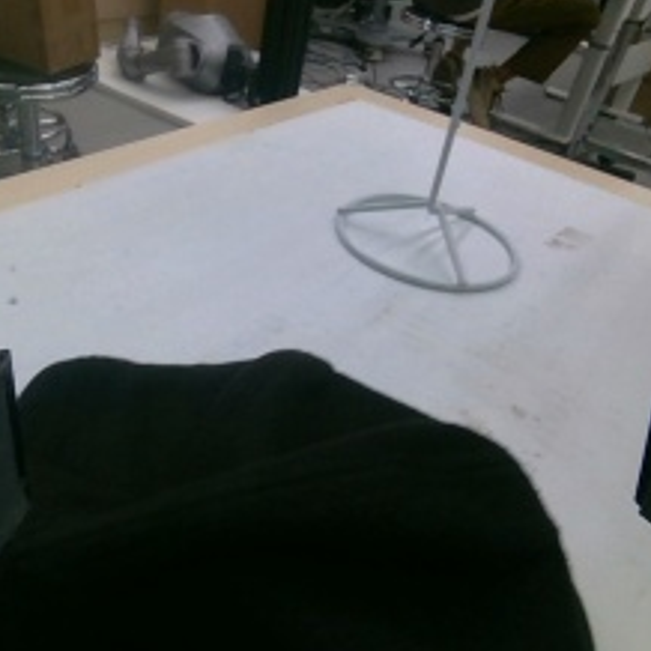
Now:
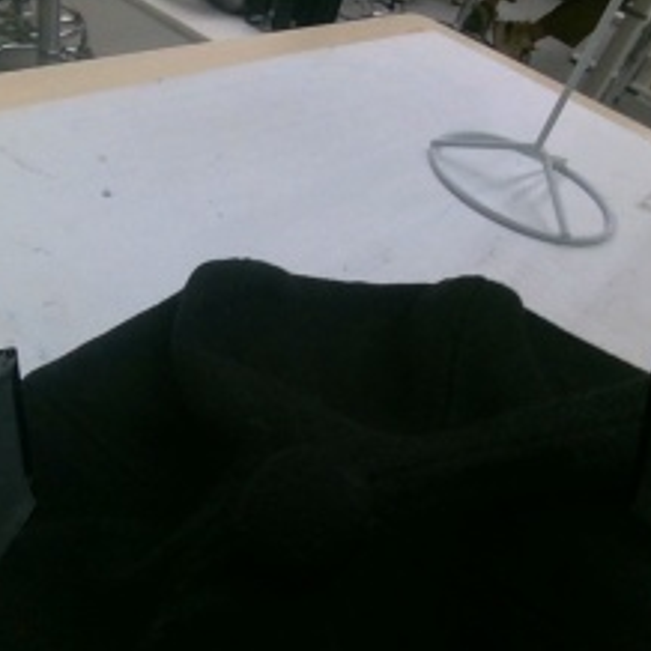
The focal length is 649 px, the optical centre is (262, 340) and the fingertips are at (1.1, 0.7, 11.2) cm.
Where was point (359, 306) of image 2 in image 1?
[187, 386]
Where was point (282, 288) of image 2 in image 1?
[119, 378]
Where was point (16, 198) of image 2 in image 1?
out of view
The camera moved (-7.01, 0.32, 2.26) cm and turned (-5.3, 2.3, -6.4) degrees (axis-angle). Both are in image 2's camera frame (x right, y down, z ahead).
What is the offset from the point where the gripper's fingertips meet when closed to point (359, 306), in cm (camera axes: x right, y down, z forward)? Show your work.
In image 1: (187, 386)
Lens distortion: small
Without the rotation = (187, 386) rotated by (5.3, -2.3, 6.4) degrees = (159, 316)
Shift in x = 159 - 359 = -200 px
Pixels from centre = 159 - 262 = -103 px
Depth = (focal length * move right - pixels from centre * move ahead) / shift = (649 * (-7.01) - (-103) * 2.26) / (-200) = (-4549.49 - (-232.78)) / (-200) = -4316.71 / (-200) = 21.6 cm
Right of the camera = (x - centre x) * depth / focal length = (359 - 262) * 21.6 / 649 = 3.2 cm
Down from the camera = (y - centre y) * depth / focal length = (306 - 340) * 21.6 / 649 = -1.1 cm
From the fingertips = (right, down, depth) - fingertips = (3.2, -1.1, 21.6) - (1.1, 0.7, 11.2) = (2.1, -1.8, 10.4) cm
If I closed now, would that point be between the fingertips? no
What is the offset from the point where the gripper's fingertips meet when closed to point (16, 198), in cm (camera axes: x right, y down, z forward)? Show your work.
In image 1: out of view, so can't triangulate
Depth by eye ≈ 30.9 cm
Right of the camera = (x - centre x) * depth / focal length = (16 - 262) * 30.9 / 649 = -11.7 cm
Down from the camera = (y - centre y) * depth / focal length = (198 - 340) * 30.9 / 649 = -6.8 cm
From the fingertips = (right, down, depth) - fingertips = (-11.7, -6.8, 30.9) - (1.1, 0.7, 11.2) = (-12.8, -7.5, 19.7) cm
If I closed now, would that point be between the fingertips? no
